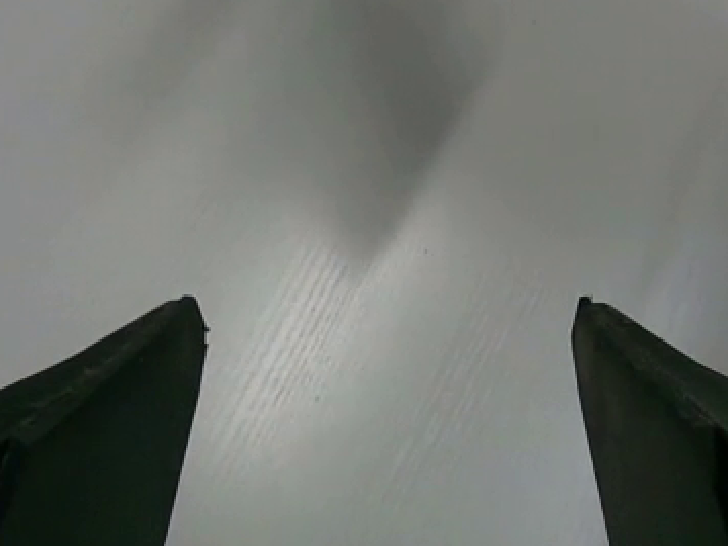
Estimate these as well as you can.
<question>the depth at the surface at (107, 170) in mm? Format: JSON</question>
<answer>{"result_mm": 426}</answer>
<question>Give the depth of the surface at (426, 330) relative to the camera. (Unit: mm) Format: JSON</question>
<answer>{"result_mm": 422}</answer>
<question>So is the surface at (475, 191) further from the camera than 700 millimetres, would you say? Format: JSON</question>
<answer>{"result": false}</answer>
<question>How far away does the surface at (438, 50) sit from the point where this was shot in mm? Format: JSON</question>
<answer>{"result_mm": 481}</answer>
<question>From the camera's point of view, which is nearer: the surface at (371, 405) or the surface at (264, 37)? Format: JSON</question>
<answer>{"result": "surface at (371, 405)"}</answer>
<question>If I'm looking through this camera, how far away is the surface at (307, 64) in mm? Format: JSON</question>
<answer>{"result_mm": 464}</answer>
